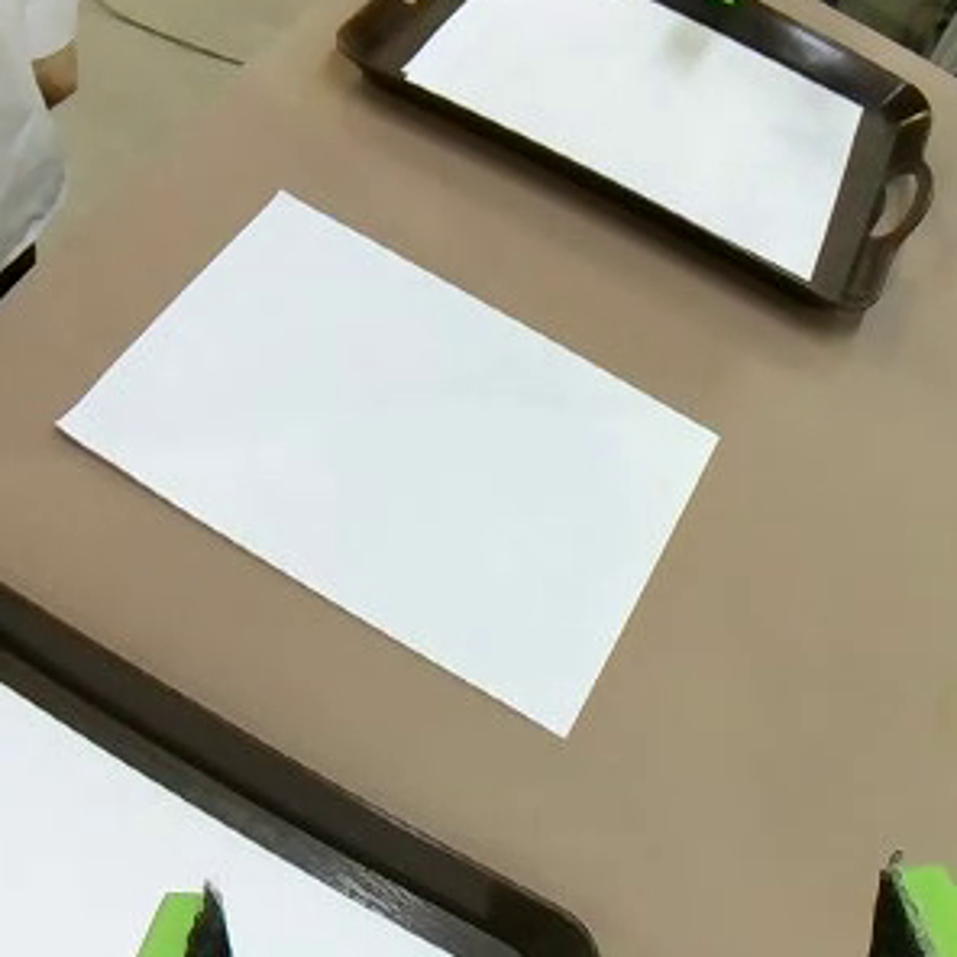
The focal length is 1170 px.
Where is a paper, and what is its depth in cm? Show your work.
Pixel: (408, 451)
Edges: (165, 312), (641, 587)
Apparent size = √((641 - 165)² + (587 - 312)²) = 550 px
Real size ≈ 29.3 cm
Depth = focal length × real size / apparent size = 1170 × 29.3 / 550 = 62.3 cm
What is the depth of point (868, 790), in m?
0.57
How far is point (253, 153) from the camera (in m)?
0.68
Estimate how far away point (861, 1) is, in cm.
251.9
